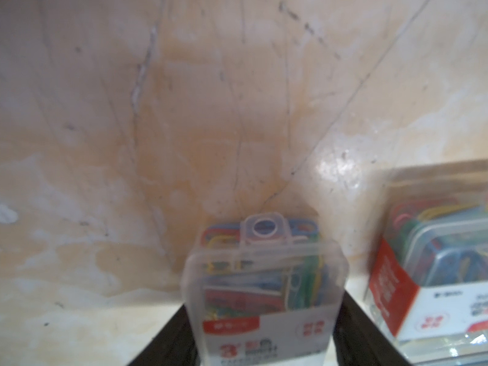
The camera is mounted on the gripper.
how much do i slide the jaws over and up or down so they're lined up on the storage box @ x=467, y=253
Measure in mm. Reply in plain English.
About 69 millimeters to the right and 35 millimeters up.
